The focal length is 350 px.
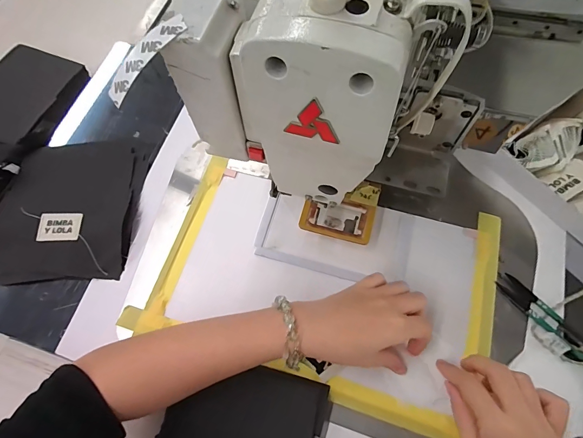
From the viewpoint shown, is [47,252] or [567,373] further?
[47,252]

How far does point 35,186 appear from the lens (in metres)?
0.431

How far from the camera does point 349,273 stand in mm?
393

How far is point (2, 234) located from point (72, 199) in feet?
0.306

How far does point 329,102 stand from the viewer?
0.697ft

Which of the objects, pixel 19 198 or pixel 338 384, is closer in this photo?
pixel 338 384

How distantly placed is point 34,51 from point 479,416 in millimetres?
818

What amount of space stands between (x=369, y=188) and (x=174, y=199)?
0.245m

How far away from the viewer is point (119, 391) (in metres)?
0.267

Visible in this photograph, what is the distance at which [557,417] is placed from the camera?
0.292 meters

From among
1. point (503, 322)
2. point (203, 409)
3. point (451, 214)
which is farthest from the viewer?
point (451, 214)

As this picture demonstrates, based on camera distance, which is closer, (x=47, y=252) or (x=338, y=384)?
(x=338, y=384)

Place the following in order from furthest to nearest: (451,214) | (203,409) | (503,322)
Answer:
(451,214)
(503,322)
(203,409)

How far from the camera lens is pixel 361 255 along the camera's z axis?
1.317 ft

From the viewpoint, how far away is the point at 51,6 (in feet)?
2.363

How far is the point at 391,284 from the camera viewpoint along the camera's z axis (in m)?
0.351

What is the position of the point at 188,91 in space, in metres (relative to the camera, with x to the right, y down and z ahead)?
(-0.076, -0.094, 0.251)

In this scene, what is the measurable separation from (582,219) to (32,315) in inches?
24.81

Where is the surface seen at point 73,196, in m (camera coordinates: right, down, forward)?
(-0.273, -0.028, 0.420)

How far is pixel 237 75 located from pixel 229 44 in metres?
0.019

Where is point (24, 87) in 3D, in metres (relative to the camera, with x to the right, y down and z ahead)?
(-0.486, -0.240, 0.604)

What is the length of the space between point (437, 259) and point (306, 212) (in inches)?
6.15

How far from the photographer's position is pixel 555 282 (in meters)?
0.388
